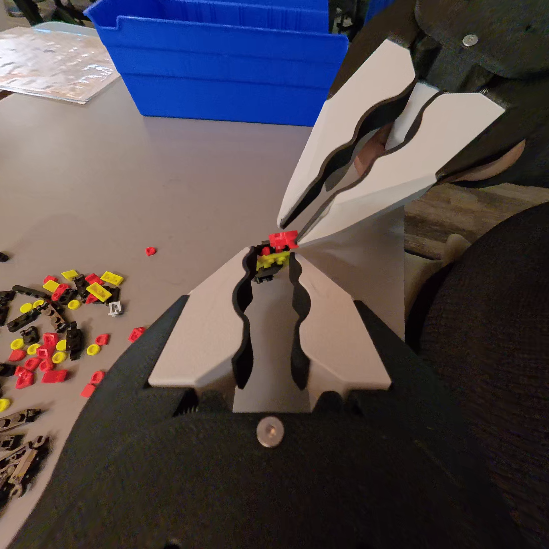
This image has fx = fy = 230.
[request] What's the depth of the spot at x=346, y=77 in this frame? Measure in cm. Number only.
[reply] 11.1
[request] Checking: how far is the spot at x=259, y=397 from the spot at x=346, y=77? Measure in cm. Number only.
[reply] 19.6
[request] Is the spot at x=484, y=295 less than 14cm from the camera?
[reply] no
[request] For the log: distance between the spot at x=152, y=22 and the spot at x=395, y=1? Measure in cm. Number only.
[reply] 26.3
[request] What's the distance to the spot at x=395, y=1 from the camera position? Measure in cm. Number only.
[reply] 11.3
